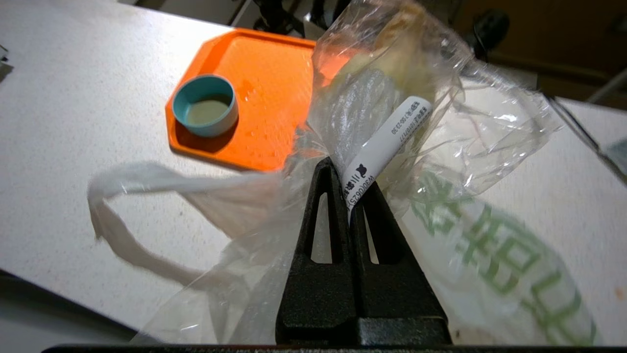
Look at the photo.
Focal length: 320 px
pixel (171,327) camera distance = 45.2 cm
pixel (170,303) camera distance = 47.6 cm
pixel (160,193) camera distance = 57.2 cm
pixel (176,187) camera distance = 57.3 cm
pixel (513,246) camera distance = 48.6 cm
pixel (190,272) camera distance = 50.7 cm
